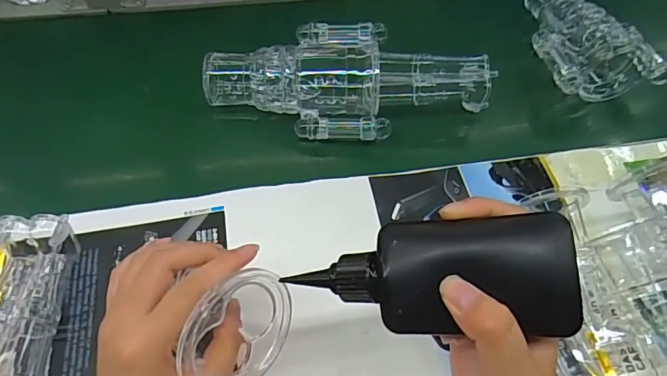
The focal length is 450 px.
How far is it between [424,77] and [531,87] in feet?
0.576

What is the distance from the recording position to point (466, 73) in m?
0.486

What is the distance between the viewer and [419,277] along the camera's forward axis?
217mm

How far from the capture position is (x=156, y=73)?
0.817 m

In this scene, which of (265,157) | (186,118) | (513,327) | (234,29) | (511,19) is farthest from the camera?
(265,157)

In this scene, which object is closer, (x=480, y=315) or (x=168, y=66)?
(x=480, y=315)

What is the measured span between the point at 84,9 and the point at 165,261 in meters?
0.464

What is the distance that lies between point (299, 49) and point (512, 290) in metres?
0.334

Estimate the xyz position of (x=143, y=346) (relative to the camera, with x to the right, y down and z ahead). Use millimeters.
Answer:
(-99, 82, 235)

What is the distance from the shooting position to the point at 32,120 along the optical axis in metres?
0.725

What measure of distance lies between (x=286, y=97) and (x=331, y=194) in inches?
4.40

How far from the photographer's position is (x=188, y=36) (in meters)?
0.804

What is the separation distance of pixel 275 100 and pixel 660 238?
0.358m

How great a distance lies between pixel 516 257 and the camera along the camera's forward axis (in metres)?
0.200

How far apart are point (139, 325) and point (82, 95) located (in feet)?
2.154

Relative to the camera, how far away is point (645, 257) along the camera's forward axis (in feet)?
1.202

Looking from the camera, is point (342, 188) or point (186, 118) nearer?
point (342, 188)

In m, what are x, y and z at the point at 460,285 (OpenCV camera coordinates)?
(0.058, 0.044, 0.205)

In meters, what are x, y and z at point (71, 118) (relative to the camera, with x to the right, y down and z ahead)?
(-0.447, -0.118, 0.772)

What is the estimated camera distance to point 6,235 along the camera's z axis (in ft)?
1.139

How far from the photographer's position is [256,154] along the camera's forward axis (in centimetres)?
97.0

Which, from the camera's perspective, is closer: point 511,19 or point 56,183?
point 511,19

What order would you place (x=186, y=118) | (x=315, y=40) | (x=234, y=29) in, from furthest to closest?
(x=186, y=118) > (x=234, y=29) > (x=315, y=40)
